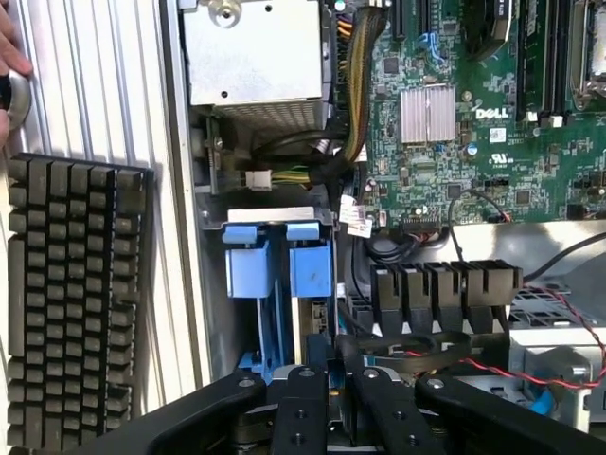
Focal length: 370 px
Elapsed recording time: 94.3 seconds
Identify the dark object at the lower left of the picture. It is a computer keyboard.
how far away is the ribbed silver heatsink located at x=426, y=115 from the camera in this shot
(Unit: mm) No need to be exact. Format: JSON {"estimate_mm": 305}
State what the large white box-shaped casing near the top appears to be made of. Metal
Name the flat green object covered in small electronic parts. A circuit board
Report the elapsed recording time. The elapsed recording time is 94.3 seconds.
